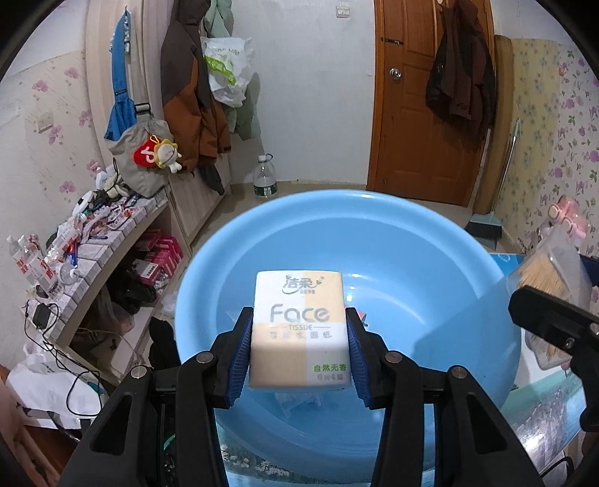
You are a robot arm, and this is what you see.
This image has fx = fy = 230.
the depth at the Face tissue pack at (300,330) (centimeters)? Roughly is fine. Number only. 10
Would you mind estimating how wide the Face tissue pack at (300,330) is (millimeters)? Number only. 44
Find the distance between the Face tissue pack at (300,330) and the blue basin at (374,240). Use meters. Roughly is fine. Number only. 0.17
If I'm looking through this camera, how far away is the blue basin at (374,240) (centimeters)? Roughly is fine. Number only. 24
